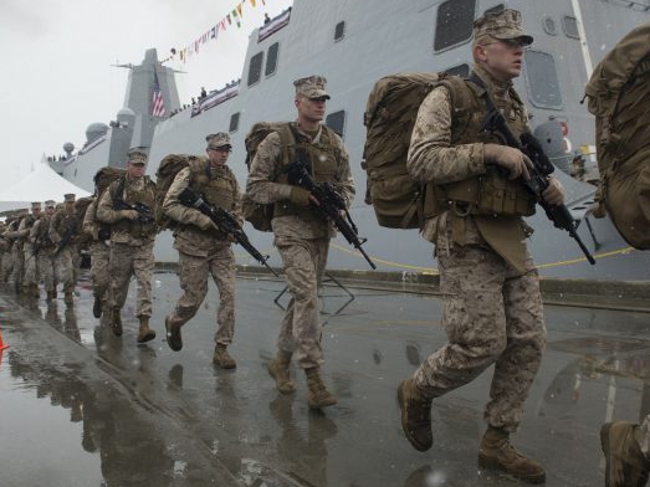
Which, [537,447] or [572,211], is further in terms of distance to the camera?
[572,211]

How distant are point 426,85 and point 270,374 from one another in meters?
2.39

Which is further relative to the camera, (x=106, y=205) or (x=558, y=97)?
(x=558, y=97)

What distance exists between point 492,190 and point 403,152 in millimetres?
487

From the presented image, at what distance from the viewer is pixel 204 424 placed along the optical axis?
359 centimetres

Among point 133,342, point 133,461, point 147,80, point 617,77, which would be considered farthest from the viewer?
point 147,80

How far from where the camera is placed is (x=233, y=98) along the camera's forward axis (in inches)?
745

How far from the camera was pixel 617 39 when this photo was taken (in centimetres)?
1088

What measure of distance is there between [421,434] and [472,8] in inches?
364

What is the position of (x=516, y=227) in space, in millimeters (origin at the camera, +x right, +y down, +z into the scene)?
(820, -67, 2792)

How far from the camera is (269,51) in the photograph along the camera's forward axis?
683 inches

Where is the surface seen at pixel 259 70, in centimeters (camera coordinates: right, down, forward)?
(-178, -470, 1780)

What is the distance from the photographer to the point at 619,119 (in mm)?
2059

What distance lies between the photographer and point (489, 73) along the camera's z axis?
290 cm

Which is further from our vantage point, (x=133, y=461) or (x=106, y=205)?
(x=106, y=205)

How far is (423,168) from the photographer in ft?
8.73

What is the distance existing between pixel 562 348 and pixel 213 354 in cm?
298

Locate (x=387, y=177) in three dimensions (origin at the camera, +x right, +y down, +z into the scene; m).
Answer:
(0.29, -0.31, 3.03)

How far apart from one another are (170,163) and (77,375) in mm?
2092

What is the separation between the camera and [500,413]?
2766 millimetres

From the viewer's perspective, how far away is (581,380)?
4.40 metres

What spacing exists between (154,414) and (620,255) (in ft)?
23.5

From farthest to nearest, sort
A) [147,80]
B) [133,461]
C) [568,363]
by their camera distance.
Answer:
[147,80] → [568,363] → [133,461]
